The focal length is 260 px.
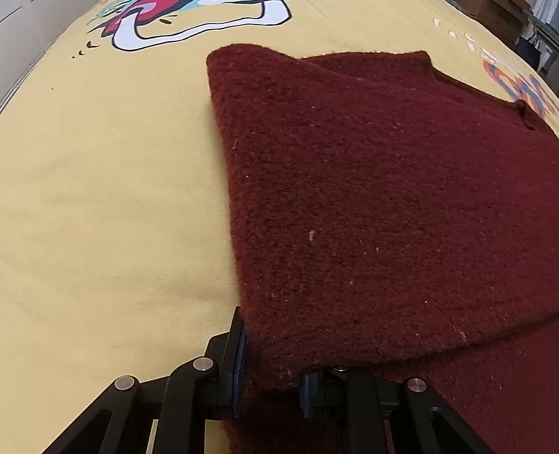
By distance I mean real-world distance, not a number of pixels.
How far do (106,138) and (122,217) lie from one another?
3.11 inches

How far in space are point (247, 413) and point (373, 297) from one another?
0.064 meters

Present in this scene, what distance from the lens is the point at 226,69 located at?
11.4 cm

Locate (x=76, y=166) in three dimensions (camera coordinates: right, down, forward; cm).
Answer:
(-15.2, -5.0, 14.9)

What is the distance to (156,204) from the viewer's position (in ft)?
0.441

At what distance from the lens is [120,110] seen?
17.0 cm

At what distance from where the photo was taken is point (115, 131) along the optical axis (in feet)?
0.524

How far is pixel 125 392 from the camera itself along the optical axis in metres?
0.052

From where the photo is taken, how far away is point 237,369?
0.068 m

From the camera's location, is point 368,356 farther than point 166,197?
No

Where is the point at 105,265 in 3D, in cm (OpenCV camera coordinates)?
(-9.6, 2.0, 12.0)

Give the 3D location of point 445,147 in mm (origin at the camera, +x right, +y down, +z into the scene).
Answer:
(93, -46, 121)

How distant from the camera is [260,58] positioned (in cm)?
11.9

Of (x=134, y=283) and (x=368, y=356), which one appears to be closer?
(x=368, y=356)

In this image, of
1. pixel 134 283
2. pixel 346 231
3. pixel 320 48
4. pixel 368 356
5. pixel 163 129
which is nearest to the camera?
pixel 368 356

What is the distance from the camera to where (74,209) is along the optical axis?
134mm

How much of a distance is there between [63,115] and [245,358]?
0.926ft

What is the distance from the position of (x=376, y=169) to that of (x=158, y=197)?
0.378ft

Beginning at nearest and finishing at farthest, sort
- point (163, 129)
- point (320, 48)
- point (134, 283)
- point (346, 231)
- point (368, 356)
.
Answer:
point (368, 356)
point (346, 231)
point (134, 283)
point (163, 129)
point (320, 48)

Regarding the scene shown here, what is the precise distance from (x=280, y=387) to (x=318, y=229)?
57 millimetres

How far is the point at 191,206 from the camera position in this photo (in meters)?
0.134

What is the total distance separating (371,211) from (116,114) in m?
0.201

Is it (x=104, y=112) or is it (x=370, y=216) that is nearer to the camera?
(x=370, y=216)
